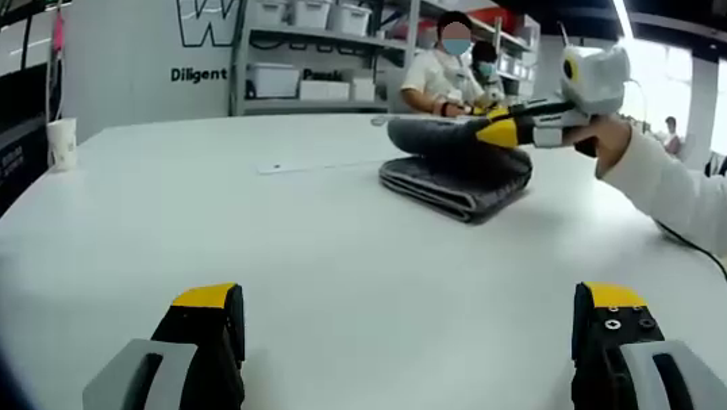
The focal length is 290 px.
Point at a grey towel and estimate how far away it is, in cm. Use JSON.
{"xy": [468, 179], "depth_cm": 35.2}
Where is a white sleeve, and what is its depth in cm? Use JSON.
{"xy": [650, 172], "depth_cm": 25.0}
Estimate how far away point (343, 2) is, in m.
2.673
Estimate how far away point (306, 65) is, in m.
2.634
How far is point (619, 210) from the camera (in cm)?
36.8
